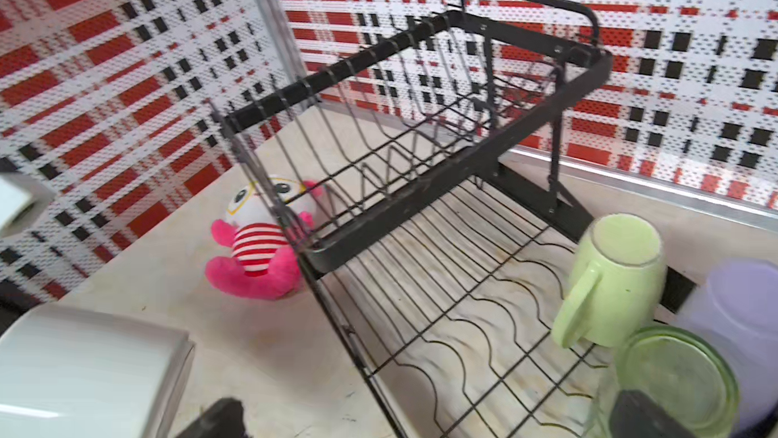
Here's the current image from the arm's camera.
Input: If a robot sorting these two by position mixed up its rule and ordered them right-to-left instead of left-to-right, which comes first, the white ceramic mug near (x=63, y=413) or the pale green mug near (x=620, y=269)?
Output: the pale green mug
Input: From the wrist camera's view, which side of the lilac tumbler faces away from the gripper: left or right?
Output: right
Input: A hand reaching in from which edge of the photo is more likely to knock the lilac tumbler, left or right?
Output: right
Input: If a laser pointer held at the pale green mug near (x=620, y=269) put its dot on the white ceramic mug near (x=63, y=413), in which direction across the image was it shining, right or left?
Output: left
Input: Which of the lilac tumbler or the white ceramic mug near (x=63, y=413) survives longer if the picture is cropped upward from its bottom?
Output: the lilac tumbler
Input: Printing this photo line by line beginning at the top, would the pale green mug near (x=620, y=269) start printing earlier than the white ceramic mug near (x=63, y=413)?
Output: yes
